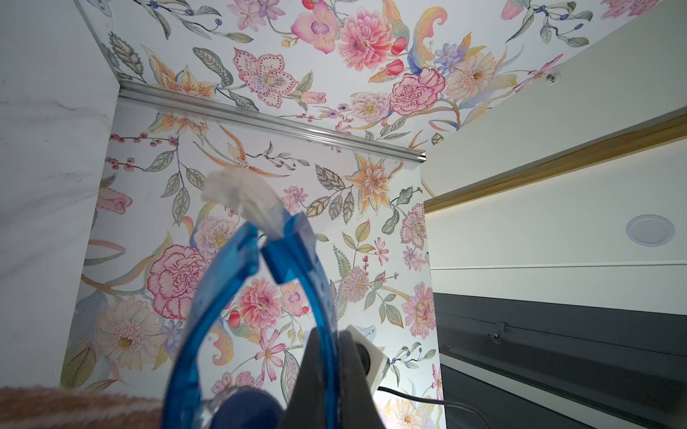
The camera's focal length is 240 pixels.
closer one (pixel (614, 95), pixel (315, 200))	pixel (315, 200)
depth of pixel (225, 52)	51.8 cm
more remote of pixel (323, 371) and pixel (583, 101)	pixel (583, 101)
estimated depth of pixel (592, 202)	128.3 cm
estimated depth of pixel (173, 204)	58.5 cm
